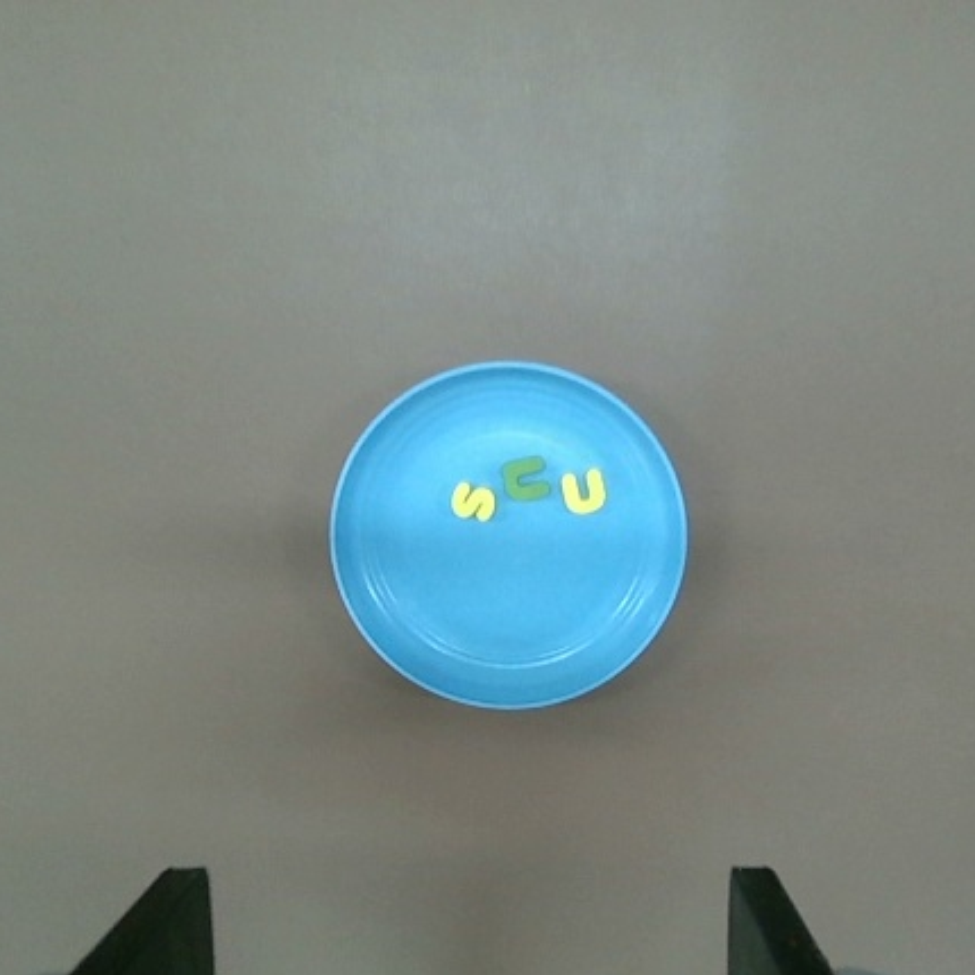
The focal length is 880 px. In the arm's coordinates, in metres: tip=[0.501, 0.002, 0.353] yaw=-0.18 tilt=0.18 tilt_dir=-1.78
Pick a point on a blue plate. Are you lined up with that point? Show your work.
Blue plate: at (509, 522)
Going straight down, the gripper lands at: (513, 501)
Offset right in the picture ≈ -0.003 m
Offset up in the picture ≈ -0.012 m
Picture right, in the arm's axes = (cos(yaw), sin(yaw)) = (cos(-0.18), sin(-0.18)) = (0.984, -0.179)
Picture up, in the arm's axes = (-sin(yaw), cos(yaw)) = (0.179, 0.984)
Move = offset right × picture right + offset up × picture up = -0.003 × (0.984, -0.179) + (-0.012) × (0.179, 0.984) = (-0.005, -0.011) m
New position = tip + move = (0.501, 0.002) + (-0.005, -0.011) = (0.496, -0.009) m
Length of the move = √((-0.005)² + (-0.011)²) = 0.012 m
Lined up (within 0.02 m)? 0.012 < 0.02, so yes
